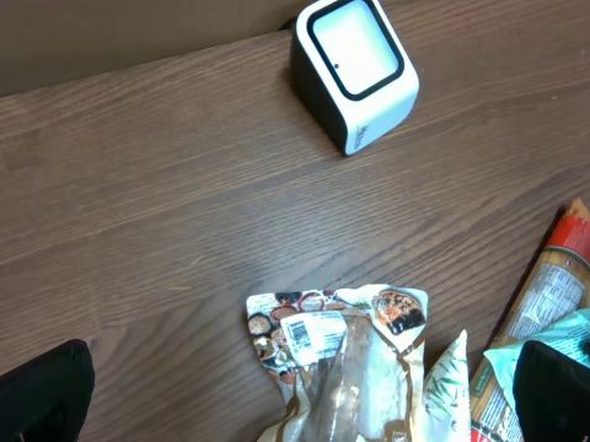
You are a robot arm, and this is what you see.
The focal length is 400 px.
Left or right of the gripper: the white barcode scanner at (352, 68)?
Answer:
Right.
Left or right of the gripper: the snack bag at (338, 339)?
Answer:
Right.
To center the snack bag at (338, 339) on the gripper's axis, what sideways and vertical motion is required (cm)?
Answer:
Right: 3.2 centimetres, then down: 14.8 centimetres.
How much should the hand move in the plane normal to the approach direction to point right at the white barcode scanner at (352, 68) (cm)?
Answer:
Right: 4.8 centimetres, then up: 4.0 centimetres.
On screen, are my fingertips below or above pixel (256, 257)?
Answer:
Below.
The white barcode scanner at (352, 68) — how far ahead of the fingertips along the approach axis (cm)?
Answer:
30.5 centimetres.
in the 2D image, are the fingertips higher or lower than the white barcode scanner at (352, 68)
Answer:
Lower.
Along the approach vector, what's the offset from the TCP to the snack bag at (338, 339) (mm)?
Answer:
170 millimetres.
